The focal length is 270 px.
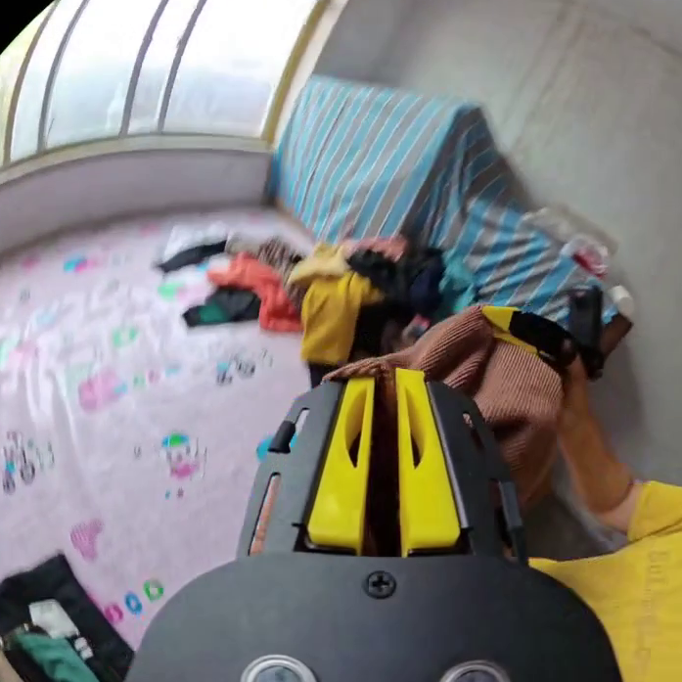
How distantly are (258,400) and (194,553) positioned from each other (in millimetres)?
406

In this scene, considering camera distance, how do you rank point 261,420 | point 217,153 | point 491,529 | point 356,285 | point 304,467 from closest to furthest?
point 491,529 < point 304,467 < point 261,420 < point 356,285 < point 217,153

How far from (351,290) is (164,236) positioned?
1110 mm

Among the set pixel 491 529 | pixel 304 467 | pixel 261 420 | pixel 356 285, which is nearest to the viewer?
pixel 491 529

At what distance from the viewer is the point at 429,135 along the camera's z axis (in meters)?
0.962

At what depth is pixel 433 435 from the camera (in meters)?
0.083

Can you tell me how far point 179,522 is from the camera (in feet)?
1.375

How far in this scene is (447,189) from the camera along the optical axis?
104.7cm

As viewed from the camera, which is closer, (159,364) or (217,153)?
(159,364)

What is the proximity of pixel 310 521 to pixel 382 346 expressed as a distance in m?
0.927

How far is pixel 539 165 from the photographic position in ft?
3.818

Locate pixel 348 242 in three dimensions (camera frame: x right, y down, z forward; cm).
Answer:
(3.0, -46.7, 126.9)

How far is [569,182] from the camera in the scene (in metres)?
1.070

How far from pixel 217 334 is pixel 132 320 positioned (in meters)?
0.315

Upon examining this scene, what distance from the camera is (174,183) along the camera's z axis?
1.397 meters

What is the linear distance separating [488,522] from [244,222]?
1.838 meters

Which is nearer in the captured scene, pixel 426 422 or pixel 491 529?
pixel 491 529

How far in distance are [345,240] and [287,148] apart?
864mm

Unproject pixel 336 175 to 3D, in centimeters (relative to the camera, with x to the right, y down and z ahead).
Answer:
(-4.3, -86.6, 132.1)

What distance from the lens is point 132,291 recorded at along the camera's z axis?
89.1cm

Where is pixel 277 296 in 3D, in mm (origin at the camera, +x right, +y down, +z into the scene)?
(-226, -159, 973)

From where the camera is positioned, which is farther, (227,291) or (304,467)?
(227,291)

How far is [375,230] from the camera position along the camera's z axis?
1.259 m
